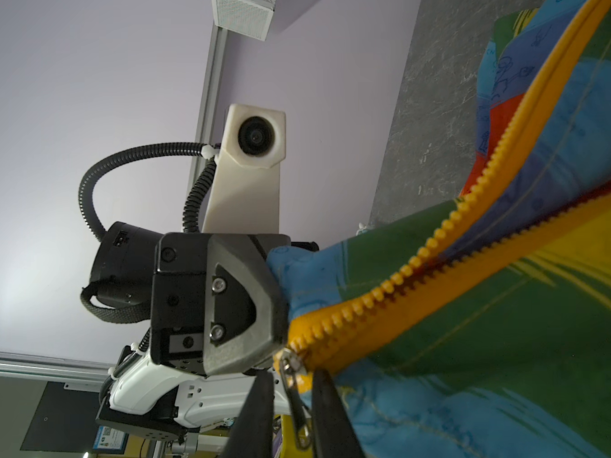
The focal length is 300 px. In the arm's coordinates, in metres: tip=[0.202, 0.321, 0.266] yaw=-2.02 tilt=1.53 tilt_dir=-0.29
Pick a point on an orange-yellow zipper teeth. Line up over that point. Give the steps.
Orange-yellow zipper teeth: at (330, 327)
Where the gripper would land: (288, 387)
Error right in the picture ≈ 0.021 m
Error up in the picture ≈ 0.008 m
Picture right, in the arm's axes = (cos(yaw), sin(yaw)) = (cos(-2.02), sin(-2.02)) = (-0.434, -0.901)
Picture up, in the arm's axes = (-sin(yaw), cos(yaw)) = (0.901, -0.434)
Move = error right × picture right + error up × picture up = 0.021 × (-0.434, -0.901) + 0.008 × (0.901, -0.434) = (-0.002, -0.022) m
New position = tip + move = (0.202, 0.321) + (-0.002, -0.022) = (0.200, 0.299) m
Length of the move = √((-0.002)² + (-0.022)²) = 0.022 m
Lined up to begin with (within 0.02 m)? 0.022 ≥ 0.02, so no
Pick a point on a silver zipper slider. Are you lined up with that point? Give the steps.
Silver zipper slider: at (291, 364)
Where the gripper would land: (288, 387)
Error right in the picture ≈ 0.010 m
Error up in the picture ≈ 0.003 m
Picture right, in the arm's axes = (cos(yaw), sin(yaw)) = (cos(-2.02), sin(-2.02)) = (-0.434, -0.901)
Picture up, in the arm's axes = (-sin(yaw), cos(yaw)) = (0.901, -0.434)
Move = error right × picture right + error up × picture up = 0.010 × (-0.434, -0.901) + 0.003 × (0.901, -0.434) = (-0.002, -0.010) m
New position = tip + move = (0.202, 0.321) + (-0.002, -0.010) = (0.200, 0.311) m
Length of the move = √((-0.002)² + (-0.010)²) = 0.010 m
Lined up (within 0.02 m)? 0.010 < 0.02, so yes
